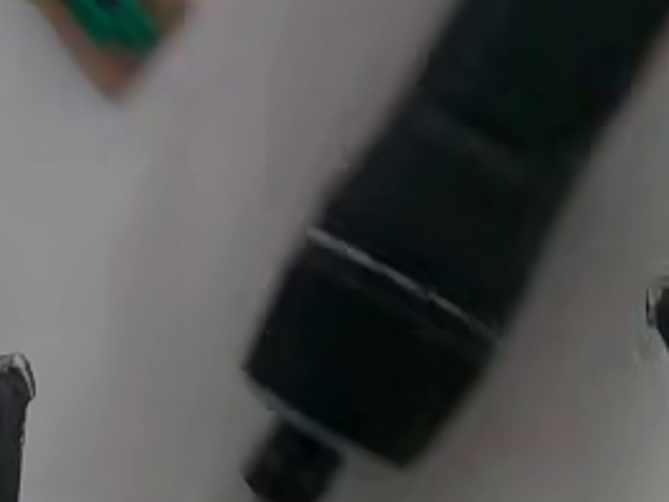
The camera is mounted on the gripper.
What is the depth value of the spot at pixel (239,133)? 19.5 centimetres
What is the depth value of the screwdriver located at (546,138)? 15.7 centimetres
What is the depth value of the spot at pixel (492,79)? 15.7 centimetres
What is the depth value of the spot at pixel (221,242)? 19.2 centimetres
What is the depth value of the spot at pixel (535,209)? 15.9 centimetres
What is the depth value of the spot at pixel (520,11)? 15.7 centimetres
